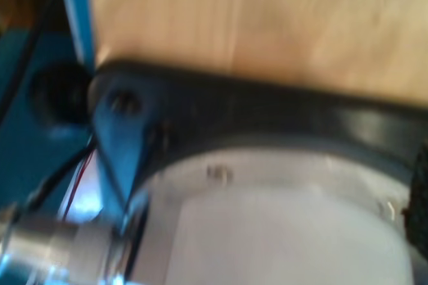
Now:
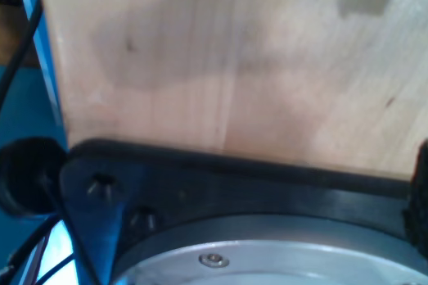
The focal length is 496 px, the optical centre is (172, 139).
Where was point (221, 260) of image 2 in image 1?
[228, 168]
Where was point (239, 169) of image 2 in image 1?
[244, 85]
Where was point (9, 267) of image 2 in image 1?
[43, 189]
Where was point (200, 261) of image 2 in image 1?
[210, 170]
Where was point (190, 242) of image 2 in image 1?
[200, 151]
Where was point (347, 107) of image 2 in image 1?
[340, 24]
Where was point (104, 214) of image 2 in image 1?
[126, 130]
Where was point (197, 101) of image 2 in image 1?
[207, 19]
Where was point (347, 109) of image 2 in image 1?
[340, 25]
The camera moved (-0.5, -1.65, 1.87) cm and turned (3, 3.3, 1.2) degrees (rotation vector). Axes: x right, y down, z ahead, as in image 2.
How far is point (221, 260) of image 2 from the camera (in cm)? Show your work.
Match in image 1: (228, 168)
Lens distortion: small
Without the rotation = (228, 168) rotated by (-3, -3.3, -1.2) degrees = (200, 193)
Shift in y = 193 − 260 = -67 px
Pixels from centre = 193 − 139 = 54 px
Depth = (focal length × move down − pixels from centre × move ahead) / shift = (496 × (-1.65) − 54 × 1.87) / (-67) = (-818.4 − 100.98) / (-67) = -919.38 / (-67) = 13.7 cm
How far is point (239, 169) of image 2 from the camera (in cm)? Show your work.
Match in image 1: (244, 85)
Lens distortion: small
Without the rotation = (244, 85) rotated by (-3, -3.3, -1.2) degrees = (214, 110)
Shift in y = 110 − 169 = -59 px
Pixels from centre = 110 − 139 = -29 px
Depth = (focal length × move down − pixels from centre × move ahead) / shift = (496 × (-1.65) − (-29) × 1.87) / (-59) = (-818.4 − (-54.23)) / (-59) = -764.17 / (-59) = 13.0 cm
